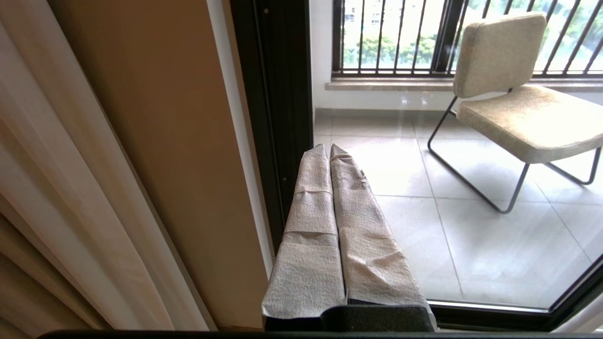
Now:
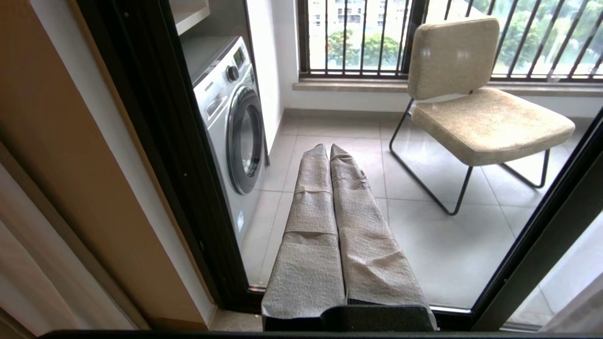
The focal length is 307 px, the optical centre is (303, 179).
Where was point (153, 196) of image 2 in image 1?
[257, 201]
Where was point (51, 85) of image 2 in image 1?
[197, 85]
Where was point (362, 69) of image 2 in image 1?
[395, 68]
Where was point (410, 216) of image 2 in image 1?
[461, 215]
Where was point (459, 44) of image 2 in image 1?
[507, 41]
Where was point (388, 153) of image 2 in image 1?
[427, 152]
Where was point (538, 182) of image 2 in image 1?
[585, 179]
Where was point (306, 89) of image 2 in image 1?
[339, 89]
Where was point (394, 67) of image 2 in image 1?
[428, 65]
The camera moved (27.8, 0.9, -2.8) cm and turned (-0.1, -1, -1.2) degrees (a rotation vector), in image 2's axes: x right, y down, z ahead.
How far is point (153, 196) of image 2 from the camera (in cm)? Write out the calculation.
Same point in image 1: (257, 201)
Lens distortion: small
Without the rotation = (257, 201) rotated by (0.1, 1, 1.2) degrees = (262, 199)
Shift in x = 262 − 153 = 109 px
Pixels from centre = 262 − 303 = -41 px
Depth = (focal length × move right − pixels from centre × move ahead) ÷ shift = (307 × 27.8 − (-41) × (-2.8)) ÷ 109 = (8534.6 − 114.8) ÷ 109 = 8419.8 ÷ 109 = 77.2 cm
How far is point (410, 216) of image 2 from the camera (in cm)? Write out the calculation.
Same point in image 1: (461, 215)
Lens distortion: small
Without the rotation = (461, 215) rotated by (0.1, 1, 1.2) degrees = (467, 218)
Shift in x = 467 − 410 = 57 px
Pixels from centre = 467 − 303 = 164 px
Depth = (focal length × move right − pixels from centre × move ahead) ÷ shift = (307 × 27.8 − 164 × (-2.8)) ÷ 57 = (8534.6 − (-459.2)) ÷ 57 = 8993.8 ÷ 57 = 157.8 cm
